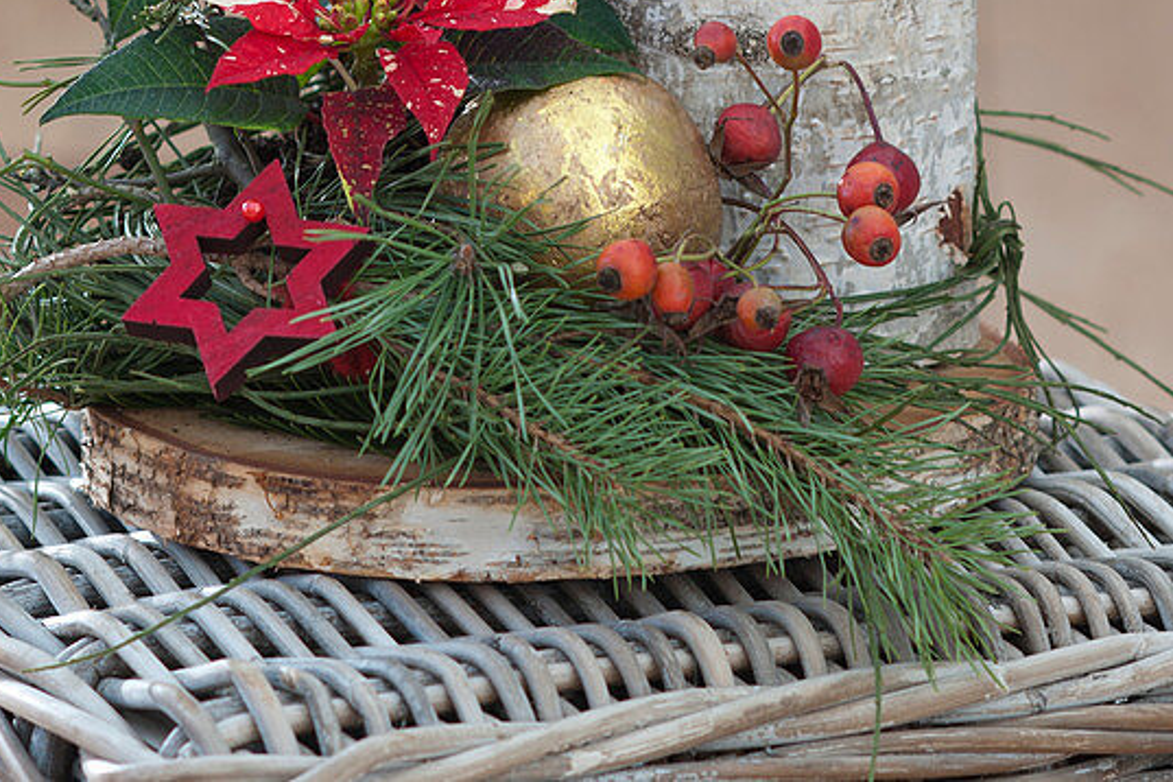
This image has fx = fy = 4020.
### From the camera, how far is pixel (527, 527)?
101.6 cm

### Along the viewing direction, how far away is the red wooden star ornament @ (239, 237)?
102.4 cm

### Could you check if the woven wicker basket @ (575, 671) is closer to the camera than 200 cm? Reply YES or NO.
YES

